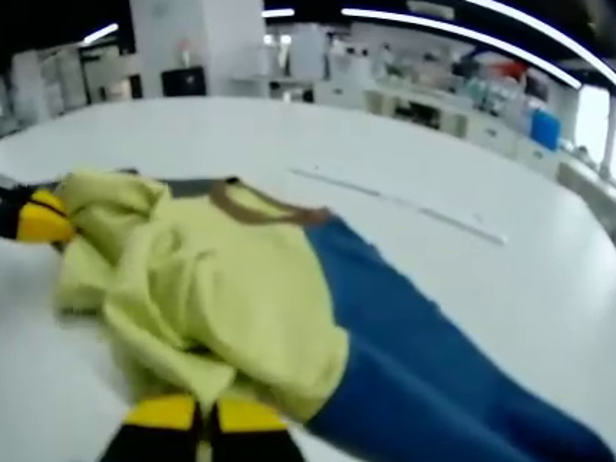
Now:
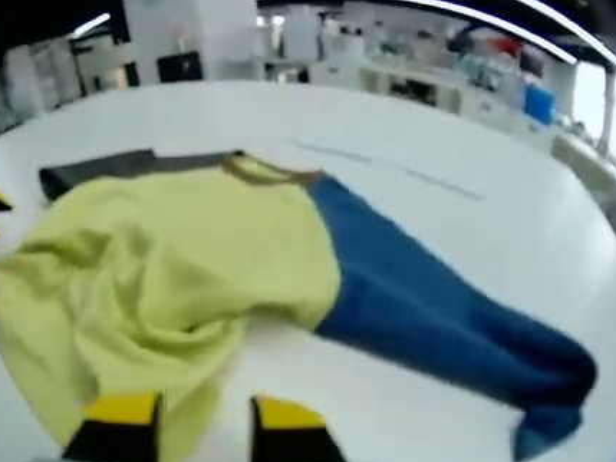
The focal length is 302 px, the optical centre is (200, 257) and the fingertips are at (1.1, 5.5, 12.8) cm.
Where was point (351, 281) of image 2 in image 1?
[355, 356]
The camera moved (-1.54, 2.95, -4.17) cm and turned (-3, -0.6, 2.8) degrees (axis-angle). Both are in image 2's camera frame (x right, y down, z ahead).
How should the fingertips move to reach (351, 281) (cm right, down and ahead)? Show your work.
In image 1: (355, 356)
Lens distortion: too large to triangulate
Depth by eye ≈ 19.4 cm
Right of the camera ≈ 10.6 cm
Down from the camera ≈ 1.7 cm
From the fingertips = (right, down, depth) − fingertips = (10.6, 1.7, 19.4) − (1.1, 5.5, 12.8) = (9.5, -3.8, 6.6) cm
Would the fingertips close on that exact spot? no
